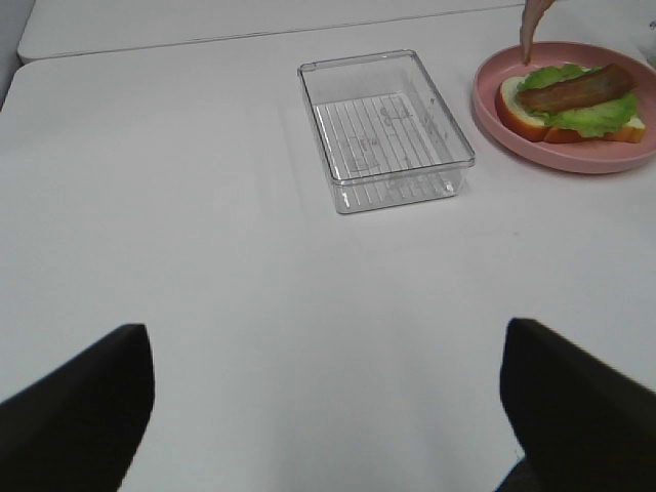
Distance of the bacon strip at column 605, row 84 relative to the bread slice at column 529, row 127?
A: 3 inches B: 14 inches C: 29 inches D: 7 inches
A: 3 inches
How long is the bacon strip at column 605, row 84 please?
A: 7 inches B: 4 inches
B: 4 inches
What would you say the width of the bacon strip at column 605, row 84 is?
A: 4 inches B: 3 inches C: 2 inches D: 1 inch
D: 1 inch
